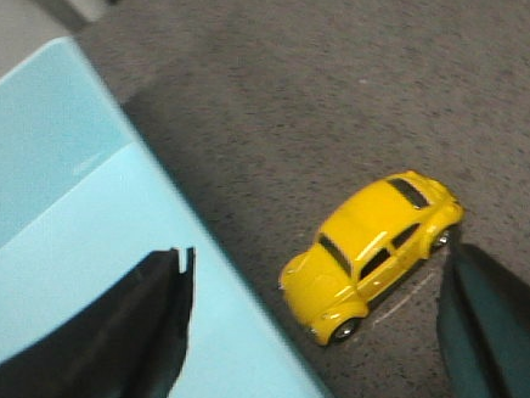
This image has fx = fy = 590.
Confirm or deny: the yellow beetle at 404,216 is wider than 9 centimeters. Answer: no
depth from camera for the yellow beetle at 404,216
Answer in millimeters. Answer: 295 millimeters
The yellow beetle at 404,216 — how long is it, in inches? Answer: 4.0 inches
